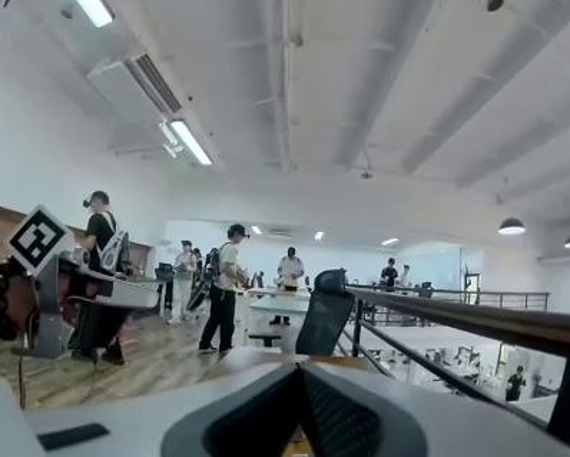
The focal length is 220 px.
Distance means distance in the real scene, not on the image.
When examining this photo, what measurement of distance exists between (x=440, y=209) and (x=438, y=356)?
3544 millimetres

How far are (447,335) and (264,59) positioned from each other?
6.102m

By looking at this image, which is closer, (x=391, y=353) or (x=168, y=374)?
(x=168, y=374)

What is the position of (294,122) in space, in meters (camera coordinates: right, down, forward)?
(0.137, -1.741, 3.391)

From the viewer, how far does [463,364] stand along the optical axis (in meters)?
3.761

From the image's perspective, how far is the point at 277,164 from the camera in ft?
15.298

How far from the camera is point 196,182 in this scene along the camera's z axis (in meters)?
4.783

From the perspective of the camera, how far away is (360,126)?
11.197 feet

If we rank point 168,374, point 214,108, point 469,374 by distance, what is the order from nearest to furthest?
point 168,374, point 214,108, point 469,374

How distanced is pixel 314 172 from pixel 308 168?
0.519ft

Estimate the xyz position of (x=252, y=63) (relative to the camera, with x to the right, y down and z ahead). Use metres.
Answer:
(-0.417, -2.048, 2.367)

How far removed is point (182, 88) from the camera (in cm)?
266.4

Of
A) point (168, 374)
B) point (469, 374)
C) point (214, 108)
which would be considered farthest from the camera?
point (469, 374)

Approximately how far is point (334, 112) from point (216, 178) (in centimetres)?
286.6

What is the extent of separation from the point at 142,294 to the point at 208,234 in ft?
16.458

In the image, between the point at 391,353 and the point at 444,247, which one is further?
the point at 444,247

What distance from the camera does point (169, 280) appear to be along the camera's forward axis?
160.88 inches

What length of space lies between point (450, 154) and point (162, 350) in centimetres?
574.9

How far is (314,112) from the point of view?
319.1cm

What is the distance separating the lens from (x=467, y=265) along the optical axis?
4242mm

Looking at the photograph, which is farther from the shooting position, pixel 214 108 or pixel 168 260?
pixel 168 260

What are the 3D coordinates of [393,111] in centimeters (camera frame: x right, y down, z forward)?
(164.3, -187.2, 295.4)

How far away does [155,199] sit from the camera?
435.9cm
